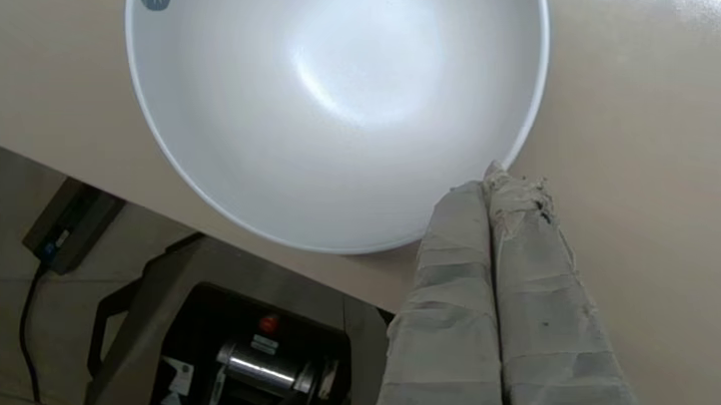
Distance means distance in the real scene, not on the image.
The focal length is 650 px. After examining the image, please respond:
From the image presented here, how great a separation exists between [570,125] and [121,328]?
1007 millimetres

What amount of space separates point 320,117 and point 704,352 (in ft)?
0.56

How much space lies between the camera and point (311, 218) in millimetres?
199

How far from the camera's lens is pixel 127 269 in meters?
1.35

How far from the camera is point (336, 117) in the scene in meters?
0.22

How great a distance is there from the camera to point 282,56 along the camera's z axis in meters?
0.22

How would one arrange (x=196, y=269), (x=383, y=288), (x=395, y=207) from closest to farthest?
(x=395, y=207) < (x=383, y=288) < (x=196, y=269)

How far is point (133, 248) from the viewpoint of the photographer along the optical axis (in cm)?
134.2

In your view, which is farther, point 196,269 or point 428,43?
point 196,269

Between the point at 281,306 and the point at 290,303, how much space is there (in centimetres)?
1.8

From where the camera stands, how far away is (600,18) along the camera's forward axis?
0.729ft

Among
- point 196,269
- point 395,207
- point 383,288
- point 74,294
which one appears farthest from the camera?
point 74,294

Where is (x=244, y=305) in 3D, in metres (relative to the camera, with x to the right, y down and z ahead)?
(-0.180, 0.164, 1.040)

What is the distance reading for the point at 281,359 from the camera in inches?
40.34

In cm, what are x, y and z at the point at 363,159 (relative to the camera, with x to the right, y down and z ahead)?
(0.2, -1.4, 21.2)

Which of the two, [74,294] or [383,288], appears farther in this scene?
[74,294]

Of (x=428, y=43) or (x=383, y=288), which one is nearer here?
(x=428, y=43)

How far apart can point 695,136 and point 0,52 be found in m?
0.26

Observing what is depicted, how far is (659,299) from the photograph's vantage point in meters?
0.24

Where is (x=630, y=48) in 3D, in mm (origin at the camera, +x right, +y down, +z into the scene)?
(96, -55, 222)

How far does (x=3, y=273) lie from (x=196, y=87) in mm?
1386

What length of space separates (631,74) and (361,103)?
9.7cm

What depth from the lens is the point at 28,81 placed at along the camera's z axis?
26.8cm
